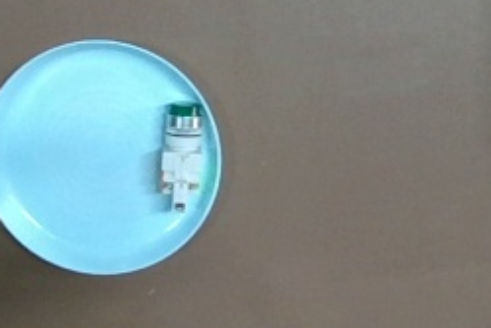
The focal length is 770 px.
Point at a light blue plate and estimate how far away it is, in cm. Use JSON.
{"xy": [73, 127], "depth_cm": 59.7}
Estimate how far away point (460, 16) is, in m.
0.59
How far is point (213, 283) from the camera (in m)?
0.62
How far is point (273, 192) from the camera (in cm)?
61.1
